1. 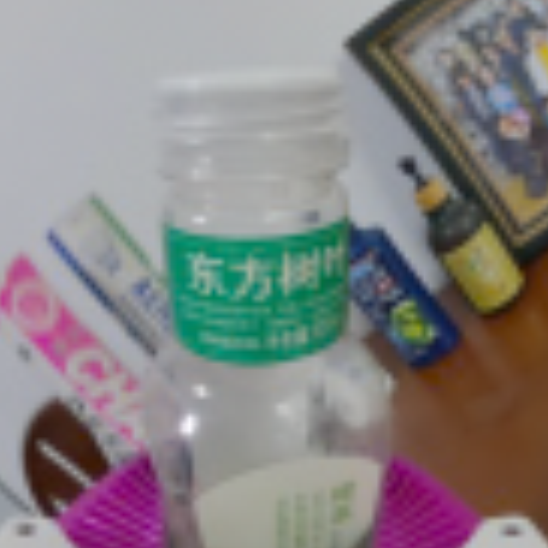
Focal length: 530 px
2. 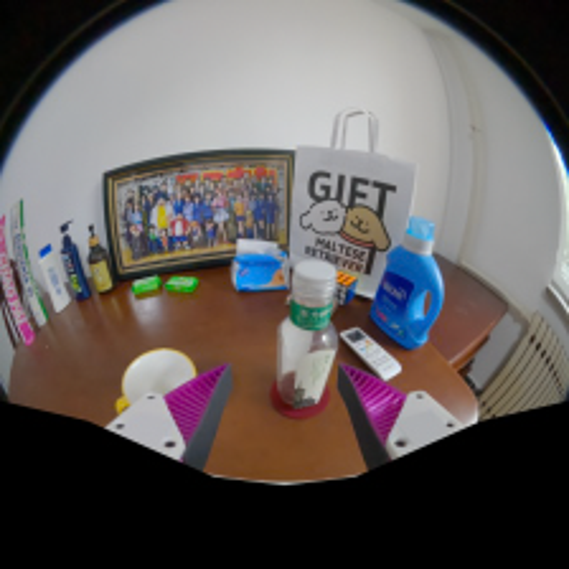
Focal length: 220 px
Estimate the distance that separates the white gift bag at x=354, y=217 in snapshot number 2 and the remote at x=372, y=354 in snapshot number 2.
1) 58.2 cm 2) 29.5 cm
2
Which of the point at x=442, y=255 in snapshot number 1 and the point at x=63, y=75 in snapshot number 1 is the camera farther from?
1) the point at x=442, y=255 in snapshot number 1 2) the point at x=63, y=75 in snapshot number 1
2
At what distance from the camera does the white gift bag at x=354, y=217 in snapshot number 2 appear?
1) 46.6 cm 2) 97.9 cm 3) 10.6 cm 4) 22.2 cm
1
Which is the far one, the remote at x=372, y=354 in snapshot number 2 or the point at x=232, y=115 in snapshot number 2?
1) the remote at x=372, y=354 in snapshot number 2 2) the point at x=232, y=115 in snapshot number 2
2
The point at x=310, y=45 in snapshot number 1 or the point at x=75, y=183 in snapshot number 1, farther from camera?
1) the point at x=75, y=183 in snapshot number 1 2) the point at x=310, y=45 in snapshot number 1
1
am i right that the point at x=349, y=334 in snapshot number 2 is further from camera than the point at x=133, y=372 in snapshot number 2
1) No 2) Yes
2
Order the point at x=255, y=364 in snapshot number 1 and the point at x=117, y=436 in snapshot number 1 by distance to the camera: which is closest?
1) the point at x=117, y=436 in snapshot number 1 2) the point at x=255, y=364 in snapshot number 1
2
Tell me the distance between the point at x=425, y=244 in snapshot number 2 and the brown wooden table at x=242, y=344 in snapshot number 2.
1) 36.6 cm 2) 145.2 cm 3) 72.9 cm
1
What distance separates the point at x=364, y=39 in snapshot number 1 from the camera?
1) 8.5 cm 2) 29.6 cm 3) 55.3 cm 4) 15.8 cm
3
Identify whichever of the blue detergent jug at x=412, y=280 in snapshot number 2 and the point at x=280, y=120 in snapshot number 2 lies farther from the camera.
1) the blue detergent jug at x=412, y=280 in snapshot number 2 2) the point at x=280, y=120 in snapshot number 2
2
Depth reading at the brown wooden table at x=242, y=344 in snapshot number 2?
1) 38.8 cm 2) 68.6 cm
1
